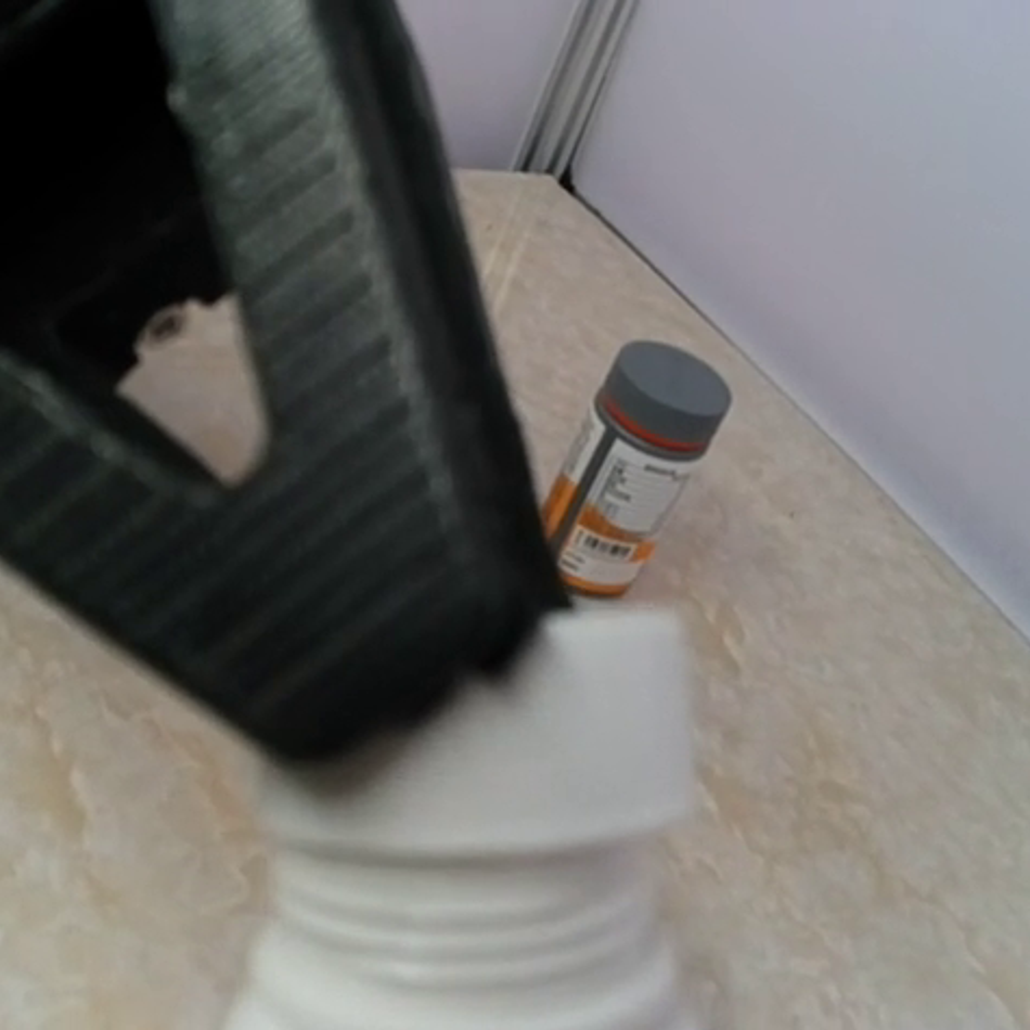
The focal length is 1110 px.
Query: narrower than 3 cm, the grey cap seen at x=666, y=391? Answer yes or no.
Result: no
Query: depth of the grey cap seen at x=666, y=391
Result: Around 43.8 cm.
